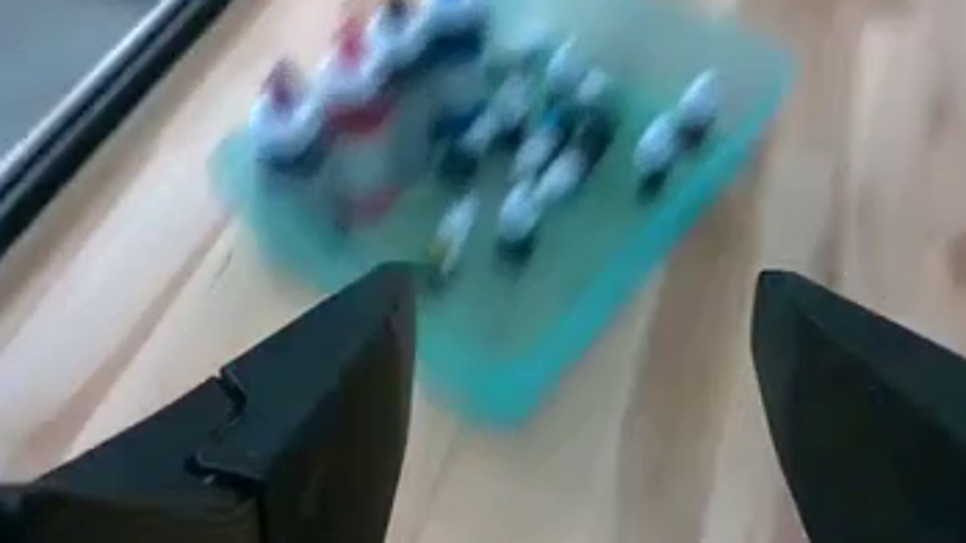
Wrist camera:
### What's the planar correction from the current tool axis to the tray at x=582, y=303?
right by 0.8 in, down by 6.4 in

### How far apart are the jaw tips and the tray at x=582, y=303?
13.4 in

